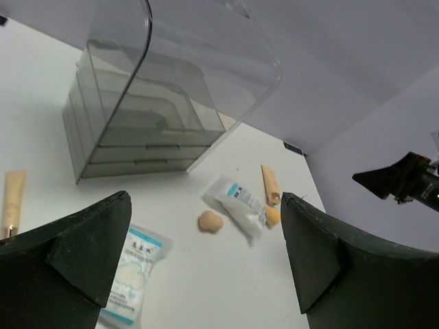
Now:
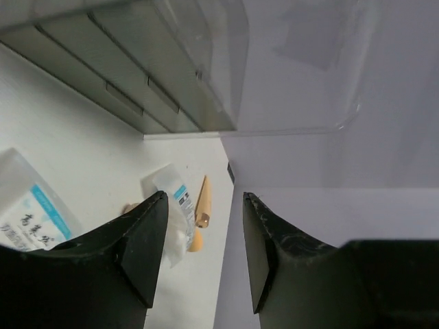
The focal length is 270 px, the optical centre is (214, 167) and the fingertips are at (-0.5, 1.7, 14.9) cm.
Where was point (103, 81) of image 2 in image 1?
[133, 163]
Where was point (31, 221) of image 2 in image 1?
[136, 244]
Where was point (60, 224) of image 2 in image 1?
[153, 241]
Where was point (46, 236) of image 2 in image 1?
[148, 249]
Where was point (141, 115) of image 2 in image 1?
[169, 163]
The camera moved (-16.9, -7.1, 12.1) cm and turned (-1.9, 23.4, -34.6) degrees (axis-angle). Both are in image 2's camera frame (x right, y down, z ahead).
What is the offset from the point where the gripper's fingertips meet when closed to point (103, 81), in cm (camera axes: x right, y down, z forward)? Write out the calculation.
In image 1: (133, 163)
Lens distortion: small
With the camera's turn undone = (133, 163) rotated by (1.9, -23.4, 34.6) degrees = (20, 58)
Parallax in x = 20 − 103 = -83 px
Pixels from centre = 20 − 214 = -194 px
Depth = (focal length × move right − pixels from centre × move ahead) ÷ parallax = (270 × (-16.9) − (-194) × 12.1) ÷ (-83) = (-4563 − (-2347.4)) ÷ (-83) = -2215.6 ÷ (-83) = 26.7 cm
Right of the camera ≈ -11.1 cm
Down from the camera ≈ -8.5 cm
Offset = (right, down, depth) − fingertips = (-11.1, -8.5, 26.7) − (-0.5, 1.7, 14.9) = (-10.6, -10.2, 11.8) cm
If I closed now, would that point be between the fingertips? no
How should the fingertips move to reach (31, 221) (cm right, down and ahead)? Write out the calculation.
In image 1: (136, 244)
Lens distortion: small
With the camera's turn undone = (136, 244) rotated by (1.9, -23.4, 34.6) degrees = (-40, 143)
Parallax in y = 143 − 221 = -78 px
Pixels from centre = 143 − 167 = -24 px
Depth = (focal length × move down − pixels from centre × move ahead) ÷ parallax = (270 × (-7.1) − (-24) × 12.1) ÷ (-78) = (-1917 − (-290.4)) ÷ (-78) = -1626.6 ÷ (-78) = 20.9 cm
Right of the camera ≈ -14.4 cm
Down from the camera ≈ 4.2 cm
Offset = (right, down, depth) − fingertips = (-14.4, 4.2, 20.9) − (-0.5, 1.7, 14.9) = (-13.9, 2.5, 6.0) cm
If I closed now, would that point be between the fingertips? no
